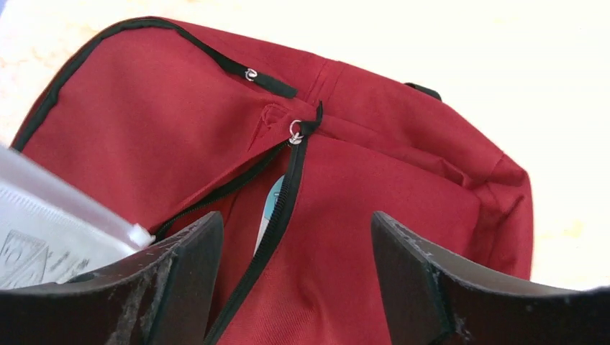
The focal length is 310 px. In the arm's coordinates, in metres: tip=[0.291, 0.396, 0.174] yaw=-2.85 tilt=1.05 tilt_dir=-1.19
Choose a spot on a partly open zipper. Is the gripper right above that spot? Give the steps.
Partly open zipper: pixel (285, 194)
Spot straight below the gripper: (299, 218)
Offset right in the image ≈ -0.007 m
Offset up in the image ≈ 0.011 m
Image right, in the arm's axes = (cos(yaw), sin(yaw)) = (cos(-2.85), sin(-2.85)) = (-0.958, -0.287)
Image up, in the arm's axes = (-sin(yaw), cos(yaw)) = (0.287, -0.958)
Move = offset right · image right + offset up · image up = -0.007 · (-0.958, -0.287) + 0.011 · (0.287, -0.958) = (0.010, -0.009) m
Goal = tip + move = (0.291, 0.396) + (0.010, -0.009) = (0.301, 0.387) m
Distance to move = √(0.010² + (-0.009)²) = 0.013 m
Lined up (within 0.02 m)? 0.013 < 0.02, so yes
